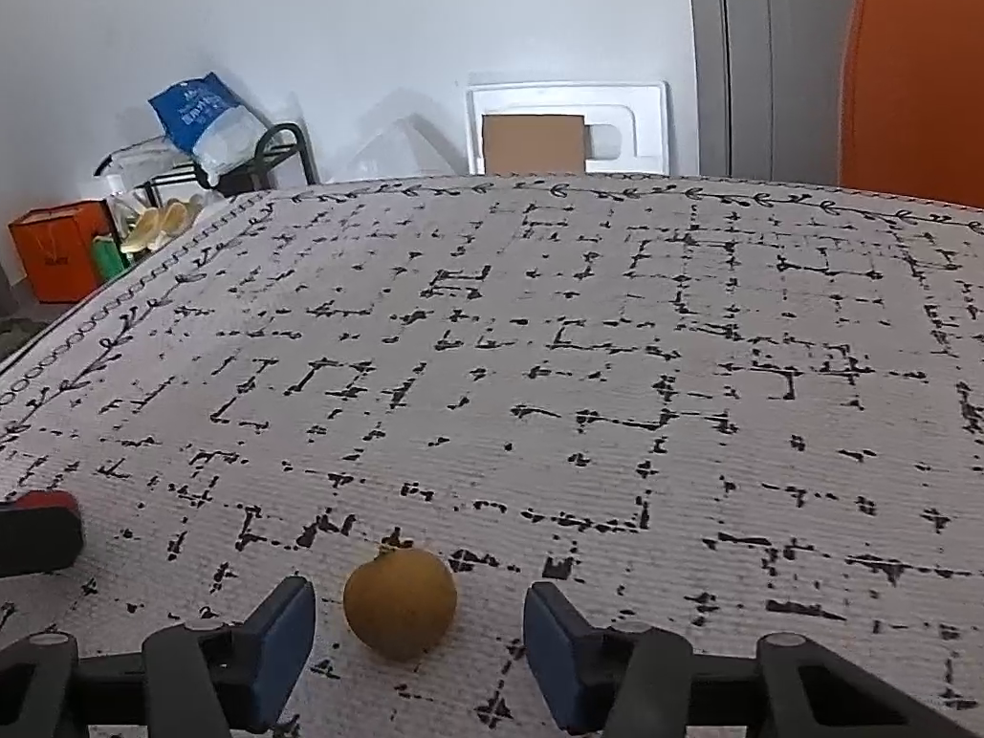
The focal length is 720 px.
gripper aperture needed for the small yellow fruit at 399,596?
27 millimeters

How much distance separates the camera from the small yellow fruit at 399,596?
A: 159 millimeters B: 301 millimeters
A: 159 millimeters

